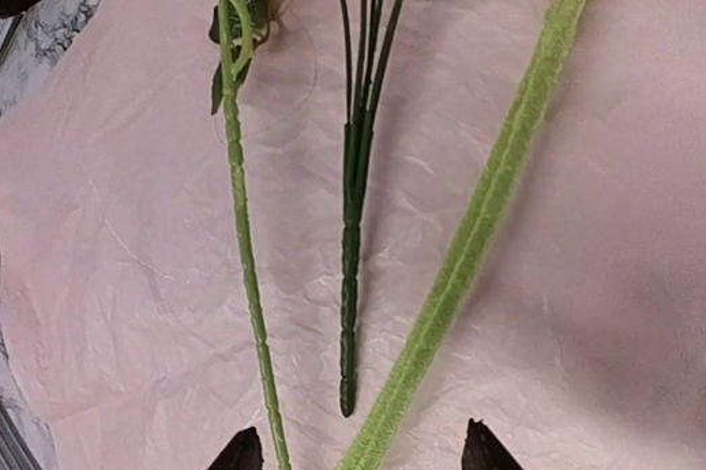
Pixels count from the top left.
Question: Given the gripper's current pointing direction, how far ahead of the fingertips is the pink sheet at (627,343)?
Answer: 3.4 centimetres

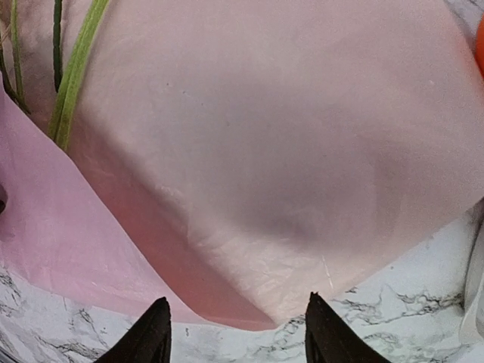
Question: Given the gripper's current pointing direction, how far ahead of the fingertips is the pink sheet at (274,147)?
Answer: 8.1 centimetres

